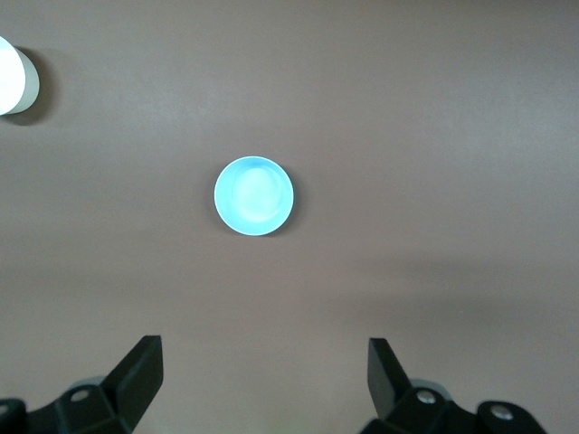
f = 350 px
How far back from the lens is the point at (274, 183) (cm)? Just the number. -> 56.5
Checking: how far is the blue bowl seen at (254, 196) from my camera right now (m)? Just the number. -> 0.571
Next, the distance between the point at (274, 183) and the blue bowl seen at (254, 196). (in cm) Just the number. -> 3.9
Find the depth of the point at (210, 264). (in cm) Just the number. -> 59.2
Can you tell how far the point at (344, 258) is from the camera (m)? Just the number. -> 0.582
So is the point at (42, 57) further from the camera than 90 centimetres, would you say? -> no
